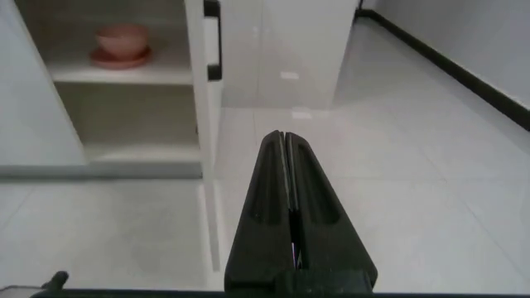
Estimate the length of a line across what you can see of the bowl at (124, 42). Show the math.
True size ≈ 12.8 cm
Opposite edges: (98, 42), (146, 42)
Size in the image = 146 - 98 = 48 px
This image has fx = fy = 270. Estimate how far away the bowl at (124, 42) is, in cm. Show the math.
Distance from the camera = focal length * true size / size in the image = 270 * 12.8 / 48 = 72.0 cm
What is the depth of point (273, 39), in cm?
126.9
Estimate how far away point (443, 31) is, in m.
1.996
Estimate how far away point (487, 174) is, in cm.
121.9
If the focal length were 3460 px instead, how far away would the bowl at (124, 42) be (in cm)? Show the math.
Distance from the camera = focal length * true size / size in the image = 3460 * 12.8 / 48 = 922.7 cm
